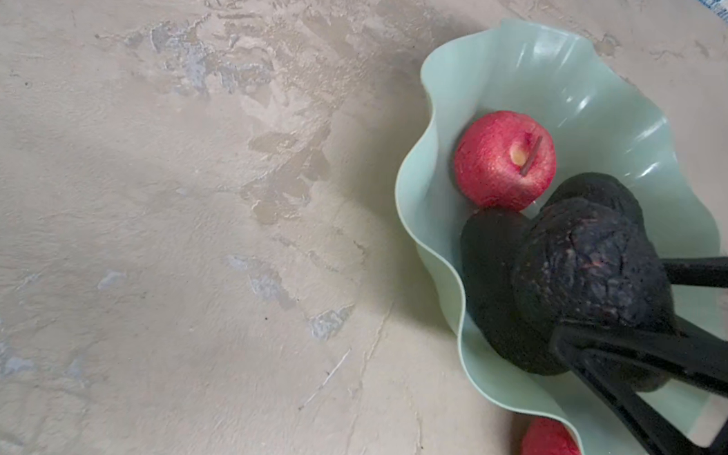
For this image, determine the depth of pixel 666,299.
0.218 metres
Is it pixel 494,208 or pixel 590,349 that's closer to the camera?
pixel 590,349
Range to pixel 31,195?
0.184 metres
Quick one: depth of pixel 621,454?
0.234 metres
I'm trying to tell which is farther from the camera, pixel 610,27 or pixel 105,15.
pixel 610,27
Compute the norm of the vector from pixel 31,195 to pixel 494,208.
0.238 metres
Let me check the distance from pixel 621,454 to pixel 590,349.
0.068 metres
